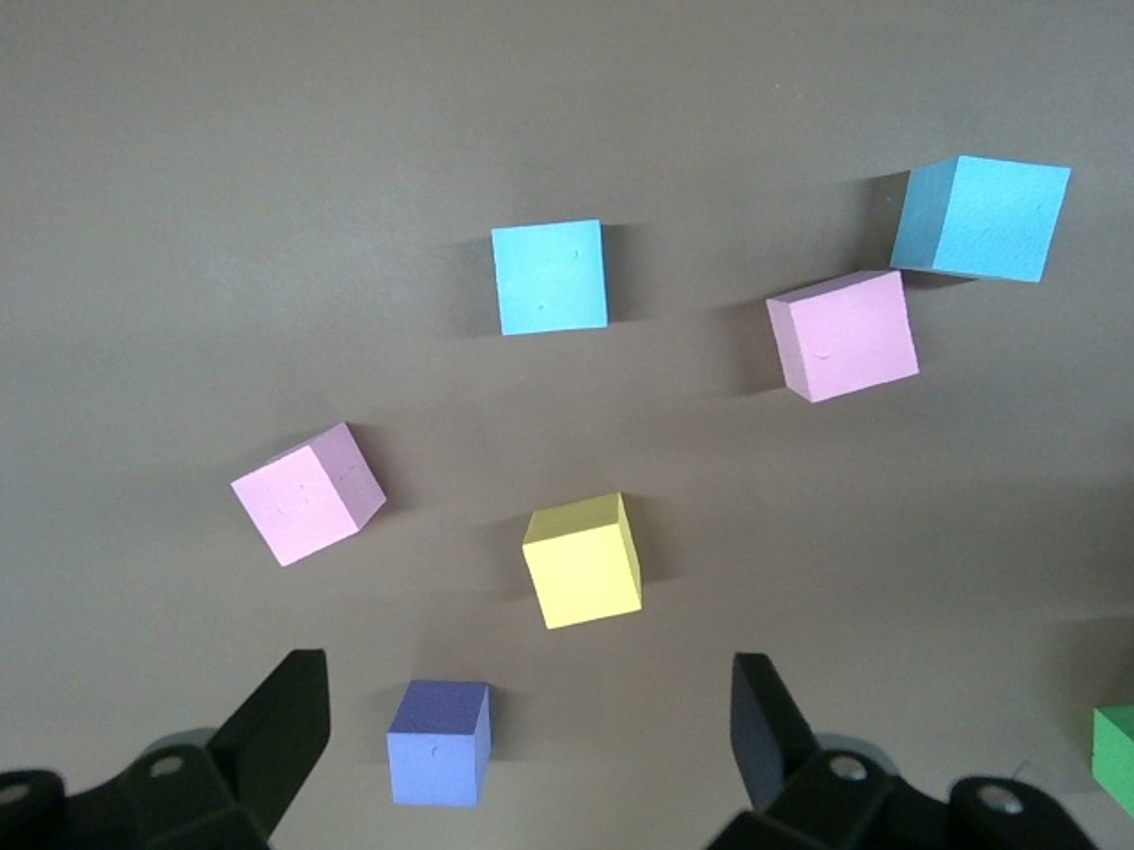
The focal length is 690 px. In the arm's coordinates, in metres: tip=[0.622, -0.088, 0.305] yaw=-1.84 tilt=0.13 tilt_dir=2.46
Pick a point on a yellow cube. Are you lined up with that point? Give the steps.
Yellow cube: at (580, 556)
Where the gripper would land: (580, 431)
Error right in the picture ≈ 0.001 m
Error up in the picture ≈ -0.068 m
Picture right, in the arm's axes = (cos(yaw), sin(yaw)) = (cos(-1.84), sin(-1.84)) = (-0.266, -0.964)
Picture up, in the arm's axes = (-sin(yaw), cos(yaw)) = (0.964, -0.266)
Move = error right × picture right + error up × picture up = 0.001 × (-0.266, -0.964) + (-0.068) × (0.964, -0.266) = (-0.066, 0.017) m
Target = tip + move = (0.622, -0.088) + (-0.066, 0.017) = (0.556, -0.071) m
Length of the move = √((-0.066)² + 0.017²) = 0.068 m
Lined up (within 0.02 m)? 0.068 ≥ 0.02, so no
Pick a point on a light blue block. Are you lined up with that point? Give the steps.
Light blue block: at (550, 264)
Where the gripper would land: (580, 431)
Error right in the picture ≈ -0.012 m
Error up in the picture ≈ 0.108 m
Picture right, in the arm's axes = (cos(yaw), sin(yaw)) = (cos(-1.84), sin(-1.84)) = (-0.266, -0.964)
Picture up, in the arm's axes = (-sin(yaw), cos(yaw)) = (0.964, -0.266)
Move = error right × picture right + error up × picture up = -0.012 × (-0.266, -0.964) + 0.108 × (0.964, -0.266) = (0.107, -0.017) m
Target = tip + move = (0.622, -0.088) + (0.107, -0.017) = (0.729, -0.105) m
Length of the move = √(0.107² + (-0.017)²) = 0.108 m
Lined up (within 0.02 m)? 0.108 ≥ 0.02, so no
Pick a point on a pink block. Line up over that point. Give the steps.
Pink block: at (312, 496)
Where the gripper would land: (580, 431)
Error right in the picture ≈ -0.165 m
Error up in the picture ≈ -0.029 m
Picture right, in the arm's axes = (cos(yaw), sin(yaw)) = (cos(-1.84), sin(-1.84)) = (-0.266, -0.964)
Picture up, in the arm's axes = (-sin(yaw), cos(yaw)) = (0.964, -0.266)
Move = error right × picture right + error up × picture up = -0.165 × (-0.266, -0.964) + (-0.029) × (0.964, -0.266) = (0.016, 0.167) m
Target = tip + move = (0.622, -0.088) + (0.016, 0.167) = (0.638, 0.079) m
Length of the move = √(0.016² + 0.167²) = 0.168 m
Lined up before moving (within 0.02 m)? 0.168 ≥ 0.02, so no
